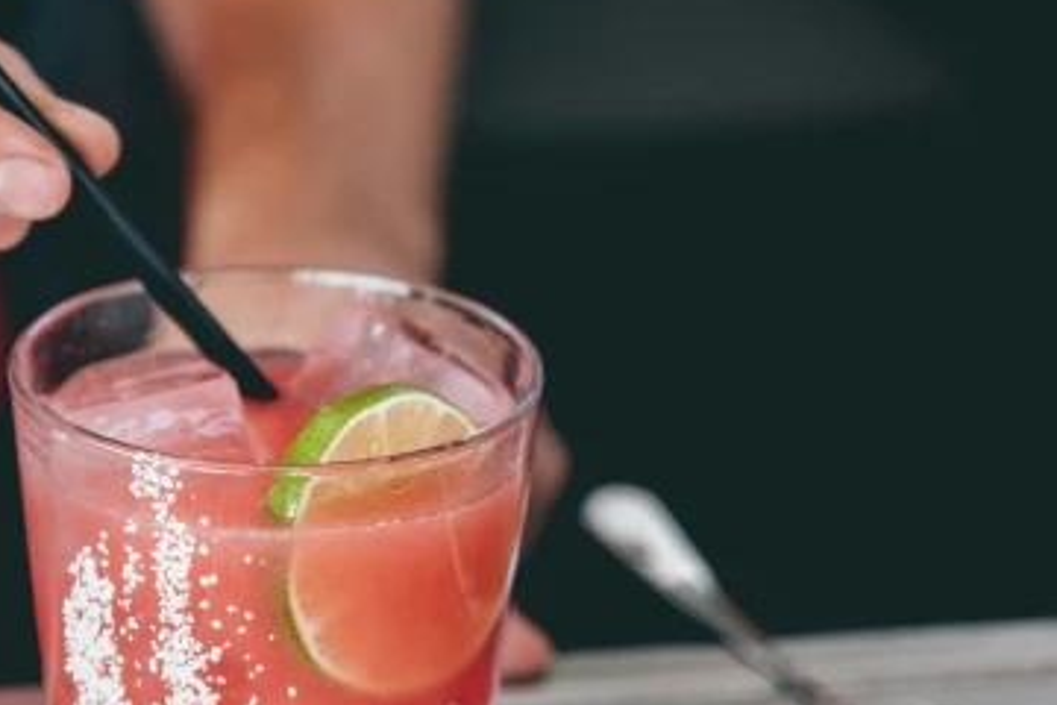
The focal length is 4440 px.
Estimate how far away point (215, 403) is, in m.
0.729
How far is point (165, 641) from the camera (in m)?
0.694
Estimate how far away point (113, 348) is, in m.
0.749
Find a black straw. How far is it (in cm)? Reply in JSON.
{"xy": [83, 177], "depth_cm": 71.1}
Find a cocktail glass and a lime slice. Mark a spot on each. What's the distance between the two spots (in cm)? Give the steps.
Cocktail glass: pixel (271, 618), depth ≈ 68.5 cm
Lime slice: pixel (389, 550), depth ≈ 68.3 cm
Offset in the image plane ≈ 2.1 cm
Depth offset = 68.5 - 68.3 = 0.2 cm
Distance = √(offset in the image plane² + depth offset²) = √(2.1² + 0.2²) = 2.1 cm
